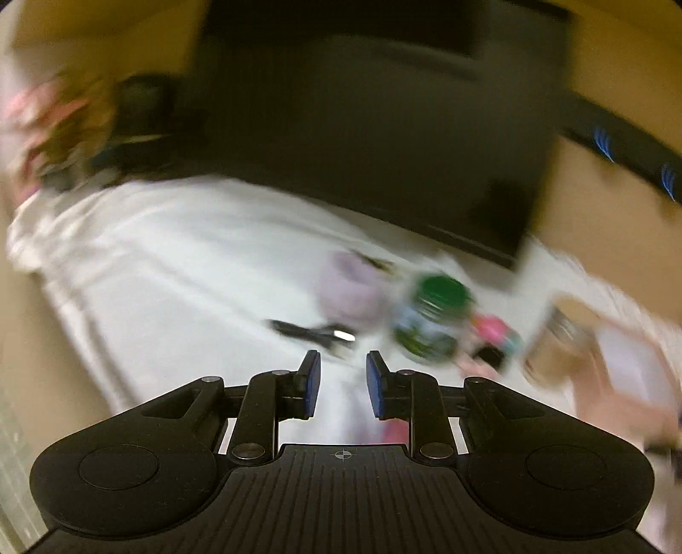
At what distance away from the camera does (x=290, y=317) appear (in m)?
0.352

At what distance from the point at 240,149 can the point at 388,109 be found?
291 mm

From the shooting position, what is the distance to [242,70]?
1.558ft

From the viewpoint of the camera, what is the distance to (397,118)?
0.403m

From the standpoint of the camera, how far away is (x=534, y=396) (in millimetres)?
313

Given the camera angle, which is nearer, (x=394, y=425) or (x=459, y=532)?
(x=459, y=532)

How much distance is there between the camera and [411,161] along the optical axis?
42.0 cm

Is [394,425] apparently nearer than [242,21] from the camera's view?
Yes

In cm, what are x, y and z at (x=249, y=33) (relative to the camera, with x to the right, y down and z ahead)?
(-17.0, -45.9, 43.9)

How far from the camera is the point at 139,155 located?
2.013 ft

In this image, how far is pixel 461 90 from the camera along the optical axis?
348mm

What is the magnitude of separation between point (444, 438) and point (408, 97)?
43.7 centimetres

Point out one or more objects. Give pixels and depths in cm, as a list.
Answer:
- lilac scrunchie [353,289]: 29.8 cm

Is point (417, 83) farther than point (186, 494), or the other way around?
point (417, 83)

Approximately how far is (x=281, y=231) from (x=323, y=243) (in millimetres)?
67

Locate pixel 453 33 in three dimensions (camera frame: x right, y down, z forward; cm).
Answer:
(15.1, -33.8, 31.6)

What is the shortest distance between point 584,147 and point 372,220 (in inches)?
16.05

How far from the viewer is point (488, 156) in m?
0.367
